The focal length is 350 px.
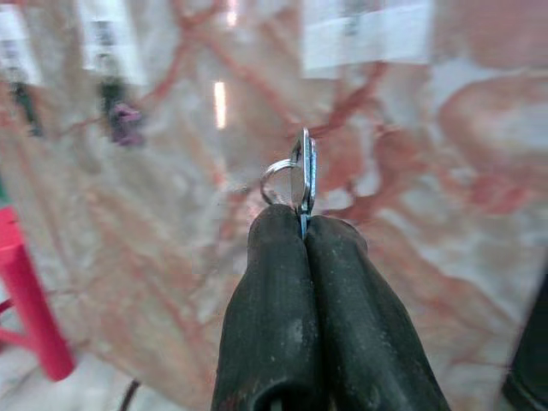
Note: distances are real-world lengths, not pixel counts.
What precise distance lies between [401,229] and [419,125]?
0.316ft

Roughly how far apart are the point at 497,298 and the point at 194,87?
1.174 ft

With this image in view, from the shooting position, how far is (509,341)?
312 millimetres

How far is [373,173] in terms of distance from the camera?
31.1 cm

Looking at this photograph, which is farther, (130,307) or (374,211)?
(130,307)

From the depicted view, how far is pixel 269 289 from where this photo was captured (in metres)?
0.062

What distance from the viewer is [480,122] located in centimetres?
25.6

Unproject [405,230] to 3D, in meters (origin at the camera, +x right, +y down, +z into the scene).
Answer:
(0.118, 0.023, 0.317)

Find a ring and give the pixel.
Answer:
(266, 178)

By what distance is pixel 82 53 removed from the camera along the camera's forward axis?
0.435 metres

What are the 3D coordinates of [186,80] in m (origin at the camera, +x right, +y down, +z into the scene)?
(-0.098, -0.135, 0.376)

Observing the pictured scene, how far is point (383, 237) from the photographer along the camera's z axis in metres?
0.331

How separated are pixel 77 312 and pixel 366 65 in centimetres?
79.8

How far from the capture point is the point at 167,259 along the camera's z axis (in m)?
0.520

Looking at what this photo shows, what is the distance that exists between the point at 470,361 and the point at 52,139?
0.639 m

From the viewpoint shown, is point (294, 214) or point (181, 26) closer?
point (294, 214)

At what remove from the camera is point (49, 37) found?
45.4cm

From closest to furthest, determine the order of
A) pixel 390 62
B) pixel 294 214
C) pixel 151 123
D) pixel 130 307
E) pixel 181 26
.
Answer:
pixel 294 214, pixel 390 62, pixel 181 26, pixel 151 123, pixel 130 307
